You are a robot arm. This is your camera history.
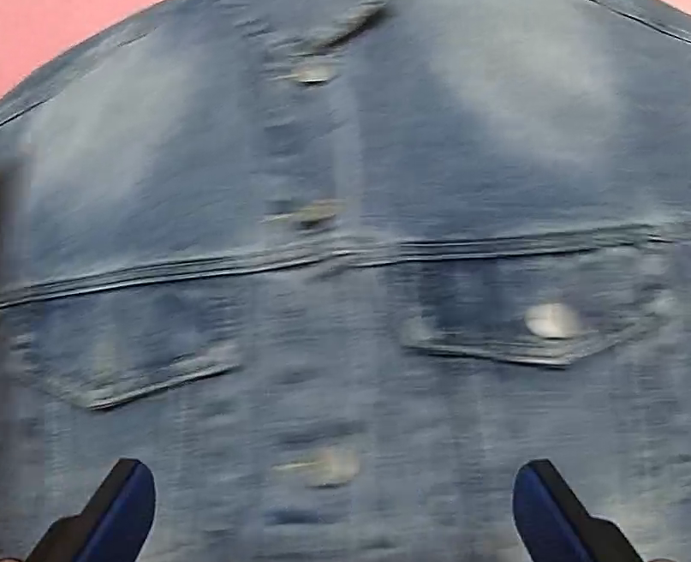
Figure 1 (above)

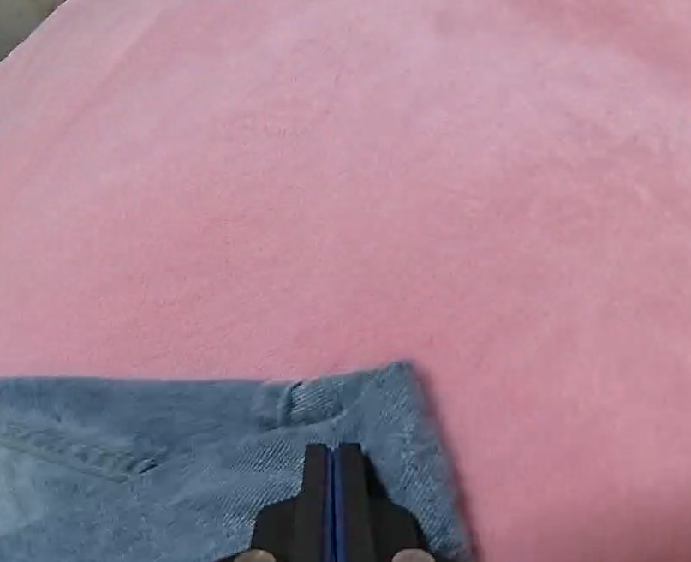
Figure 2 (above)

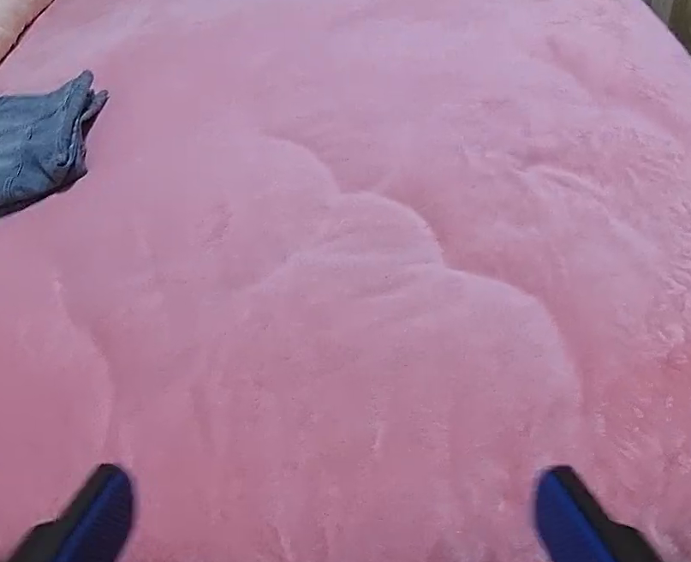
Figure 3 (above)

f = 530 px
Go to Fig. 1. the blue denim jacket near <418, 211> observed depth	22.7 cm
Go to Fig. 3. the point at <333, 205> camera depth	55.8 cm
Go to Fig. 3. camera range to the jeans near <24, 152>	70.1 cm
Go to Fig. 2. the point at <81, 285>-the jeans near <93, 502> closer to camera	the jeans near <93, 502>
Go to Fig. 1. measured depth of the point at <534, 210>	21.8 cm
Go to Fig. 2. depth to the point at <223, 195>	18.0 cm
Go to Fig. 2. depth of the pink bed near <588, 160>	11.8 cm
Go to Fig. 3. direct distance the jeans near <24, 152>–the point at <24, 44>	75.0 cm
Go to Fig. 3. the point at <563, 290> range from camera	45.4 cm
